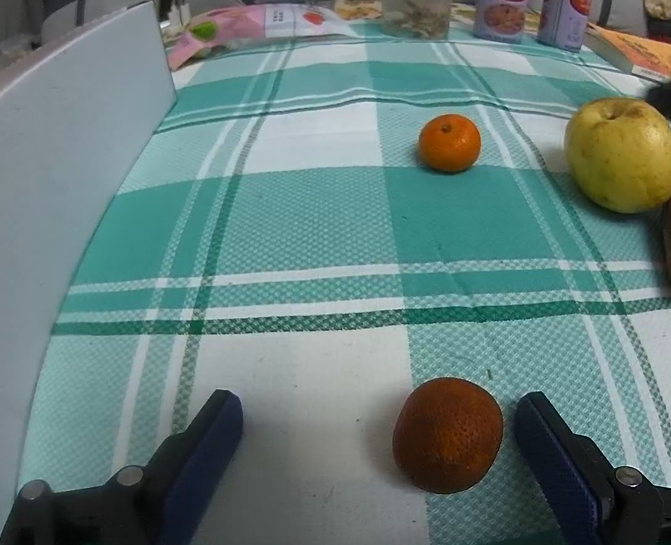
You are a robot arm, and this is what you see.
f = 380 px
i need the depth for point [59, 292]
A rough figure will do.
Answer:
15cm.
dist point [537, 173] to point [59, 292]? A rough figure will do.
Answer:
26cm.
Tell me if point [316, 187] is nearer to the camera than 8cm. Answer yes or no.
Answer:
No.
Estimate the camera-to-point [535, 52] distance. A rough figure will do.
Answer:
35cm.
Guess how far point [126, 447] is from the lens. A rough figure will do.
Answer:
11cm.
